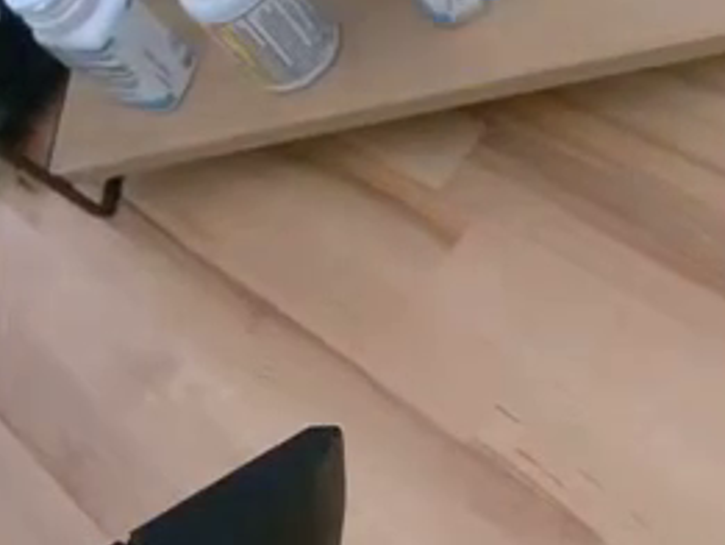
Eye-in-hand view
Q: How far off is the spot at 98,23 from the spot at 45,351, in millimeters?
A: 187 mm.
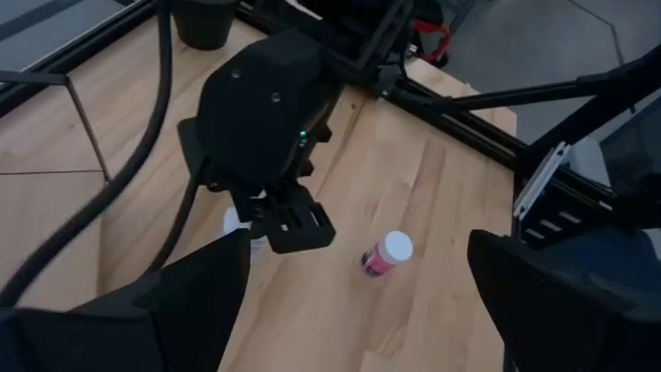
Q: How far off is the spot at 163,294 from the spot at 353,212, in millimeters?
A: 447 mm.
